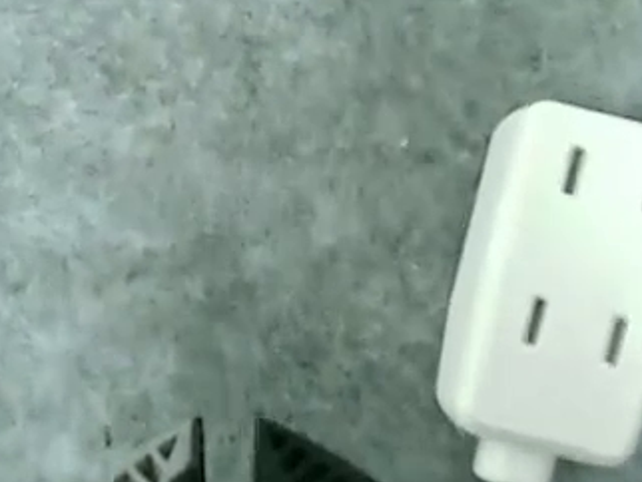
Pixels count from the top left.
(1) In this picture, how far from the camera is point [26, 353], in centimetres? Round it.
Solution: Looking through the camera, point [26, 353] is about 14 cm away.
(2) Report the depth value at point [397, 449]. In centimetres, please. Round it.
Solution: Seen from the camera, point [397, 449] lies at a depth of 15 cm.
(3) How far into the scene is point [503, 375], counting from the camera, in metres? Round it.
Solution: From the viewpoint of this photo, point [503, 375] is 0.13 m away.
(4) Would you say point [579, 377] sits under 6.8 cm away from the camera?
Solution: No.
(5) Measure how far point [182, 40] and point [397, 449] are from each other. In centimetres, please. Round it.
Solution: In the real scene, point [182, 40] and point [397, 449] are separated by 8 cm, point to point.
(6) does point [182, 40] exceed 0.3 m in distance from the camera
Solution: No.
